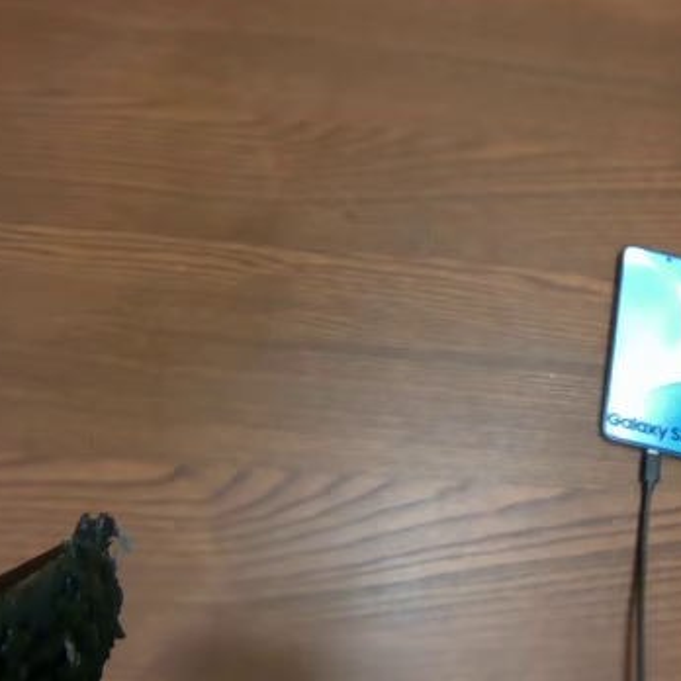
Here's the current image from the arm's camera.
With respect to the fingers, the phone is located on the right.
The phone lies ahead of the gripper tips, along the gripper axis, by 0.316 m.
